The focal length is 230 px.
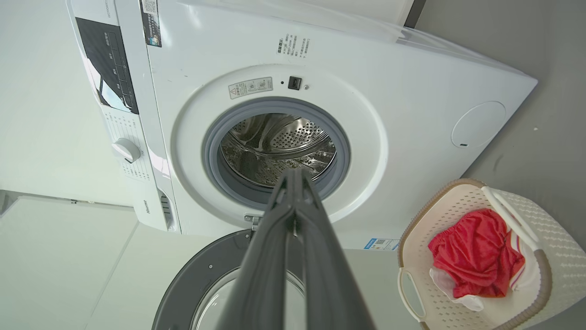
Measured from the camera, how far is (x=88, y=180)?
1.206 meters

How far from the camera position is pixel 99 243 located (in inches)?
42.72

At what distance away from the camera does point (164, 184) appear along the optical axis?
22.22 inches

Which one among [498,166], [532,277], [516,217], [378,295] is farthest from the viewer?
[378,295]

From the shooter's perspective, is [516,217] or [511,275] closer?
[516,217]

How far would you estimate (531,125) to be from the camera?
1.444 feet

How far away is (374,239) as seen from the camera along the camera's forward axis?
2.390 feet

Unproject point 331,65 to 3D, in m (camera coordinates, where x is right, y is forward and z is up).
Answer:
(0.067, 0.377, 0.162)

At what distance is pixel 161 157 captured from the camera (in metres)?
0.508

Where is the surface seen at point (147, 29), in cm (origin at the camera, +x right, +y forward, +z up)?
(-22.1, 34.1, 20.5)

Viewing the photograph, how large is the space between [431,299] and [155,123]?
709mm

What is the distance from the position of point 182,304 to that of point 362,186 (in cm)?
52.0

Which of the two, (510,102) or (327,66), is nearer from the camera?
(327,66)

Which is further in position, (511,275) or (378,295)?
(378,295)

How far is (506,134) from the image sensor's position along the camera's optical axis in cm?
48.9

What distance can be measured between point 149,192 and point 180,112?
11.05 inches

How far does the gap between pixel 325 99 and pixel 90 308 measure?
1.209 metres

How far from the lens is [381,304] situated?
883 mm

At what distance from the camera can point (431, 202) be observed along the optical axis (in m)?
0.489

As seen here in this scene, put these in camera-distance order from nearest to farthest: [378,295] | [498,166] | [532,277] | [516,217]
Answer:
[516,217] → [532,277] → [498,166] → [378,295]

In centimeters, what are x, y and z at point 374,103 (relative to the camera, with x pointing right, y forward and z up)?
(15.7, 42.3, 11.0)

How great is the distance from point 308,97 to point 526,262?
0.501 m

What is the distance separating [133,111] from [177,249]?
0.892m
